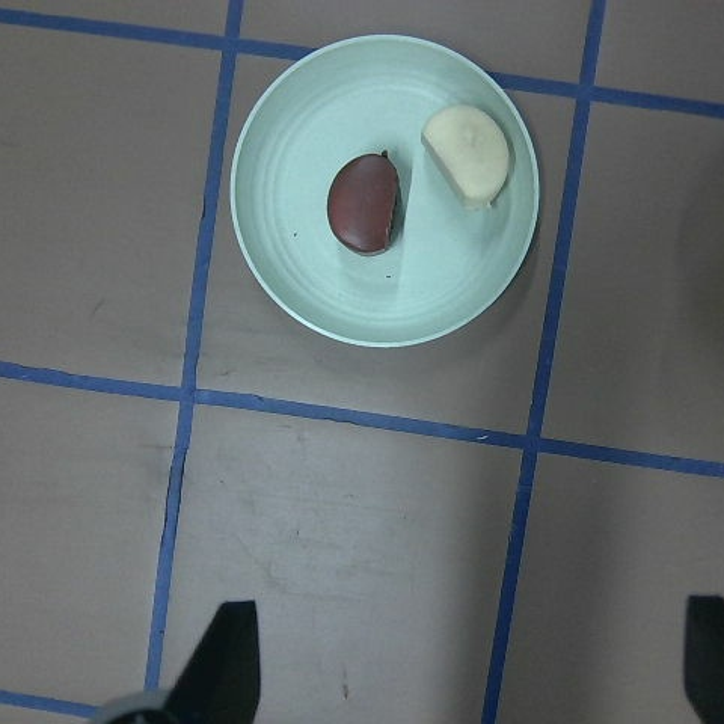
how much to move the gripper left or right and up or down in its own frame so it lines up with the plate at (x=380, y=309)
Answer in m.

0.034 metres to the left, 0.061 metres up

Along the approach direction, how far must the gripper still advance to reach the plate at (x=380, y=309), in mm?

321 millimetres

